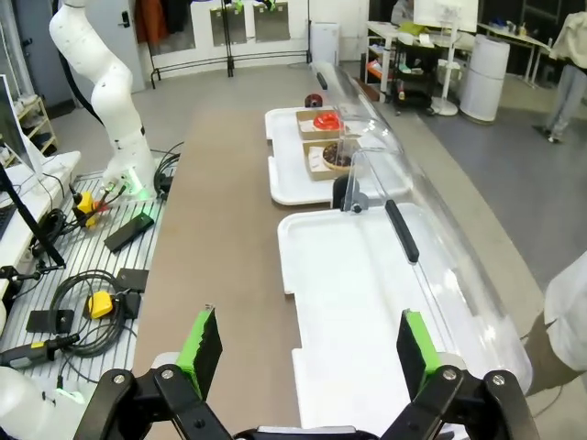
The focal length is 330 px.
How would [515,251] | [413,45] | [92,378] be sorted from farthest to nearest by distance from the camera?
[413,45], [515,251], [92,378]

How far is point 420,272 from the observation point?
0.34 meters

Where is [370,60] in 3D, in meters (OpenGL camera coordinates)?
(0.859, 1.901, -3.396)

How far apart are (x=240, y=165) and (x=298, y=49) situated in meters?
3.86

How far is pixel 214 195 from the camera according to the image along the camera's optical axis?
74.0 centimetres

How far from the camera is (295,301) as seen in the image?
1.758 feet

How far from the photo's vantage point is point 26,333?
0.61 m

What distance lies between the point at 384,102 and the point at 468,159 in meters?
1.12

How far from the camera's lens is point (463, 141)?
2.54m

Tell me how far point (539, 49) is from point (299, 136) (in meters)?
5.16

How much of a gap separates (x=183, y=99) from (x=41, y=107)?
5.258ft

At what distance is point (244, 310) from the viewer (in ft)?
1.73

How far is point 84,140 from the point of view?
288.1 cm

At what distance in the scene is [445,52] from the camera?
109.18 inches

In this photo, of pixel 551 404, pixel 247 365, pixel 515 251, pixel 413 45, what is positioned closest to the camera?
pixel 247 365

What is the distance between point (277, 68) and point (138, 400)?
4.39m

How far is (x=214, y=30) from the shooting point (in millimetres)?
3668

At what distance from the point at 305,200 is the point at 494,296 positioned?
1.395 ft

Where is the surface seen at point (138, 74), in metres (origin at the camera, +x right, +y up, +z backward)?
(-1.955, 1.926, -3.557)

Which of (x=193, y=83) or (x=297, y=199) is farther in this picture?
(x=193, y=83)

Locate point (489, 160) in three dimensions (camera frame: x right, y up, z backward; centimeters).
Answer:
(157.1, 54.1, -233.1)

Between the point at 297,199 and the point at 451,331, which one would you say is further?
the point at 297,199

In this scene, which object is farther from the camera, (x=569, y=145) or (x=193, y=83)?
(x=193, y=83)
